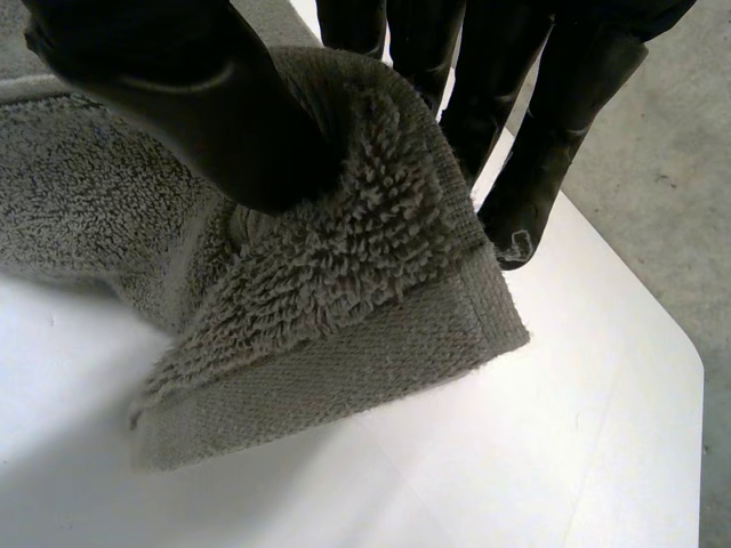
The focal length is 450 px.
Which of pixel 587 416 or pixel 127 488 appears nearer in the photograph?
pixel 127 488

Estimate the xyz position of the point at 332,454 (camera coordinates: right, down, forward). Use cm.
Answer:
(-1.5, 9.8, 23.8)

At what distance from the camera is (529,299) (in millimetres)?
432

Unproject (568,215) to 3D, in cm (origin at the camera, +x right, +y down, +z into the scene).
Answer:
(28.8, -7.7, 62.4)

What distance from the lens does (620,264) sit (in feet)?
2.106

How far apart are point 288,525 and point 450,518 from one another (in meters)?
0.101

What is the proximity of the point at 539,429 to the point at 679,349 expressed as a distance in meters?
0.380

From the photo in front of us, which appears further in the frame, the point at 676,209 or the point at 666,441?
the point at 676,209

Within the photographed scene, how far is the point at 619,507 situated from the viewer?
35.1cm

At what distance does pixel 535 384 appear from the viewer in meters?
0.365

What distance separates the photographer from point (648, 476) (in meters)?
0.398

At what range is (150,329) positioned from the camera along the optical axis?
219mm

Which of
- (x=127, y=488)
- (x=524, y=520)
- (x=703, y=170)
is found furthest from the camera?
(x=703, y=170)

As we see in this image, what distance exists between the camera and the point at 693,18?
51.7 centimetres

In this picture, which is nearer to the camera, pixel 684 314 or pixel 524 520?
pixel 524 520

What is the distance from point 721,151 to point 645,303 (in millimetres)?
209

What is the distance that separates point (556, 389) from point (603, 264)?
0.957 ft

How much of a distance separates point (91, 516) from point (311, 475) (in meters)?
0.096

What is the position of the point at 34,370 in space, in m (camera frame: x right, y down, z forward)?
(-0.138, 0.042, 0.188)

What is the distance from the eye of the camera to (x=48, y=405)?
0.603 feet

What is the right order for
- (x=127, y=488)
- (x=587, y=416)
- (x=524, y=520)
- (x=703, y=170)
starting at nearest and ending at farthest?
(x=127, y=488) → (x=524, y=520) → (x=587, y=416) → (x=703, y=170)

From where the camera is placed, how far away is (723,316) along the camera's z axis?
60.7 centimetres

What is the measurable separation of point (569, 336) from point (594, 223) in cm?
29.3
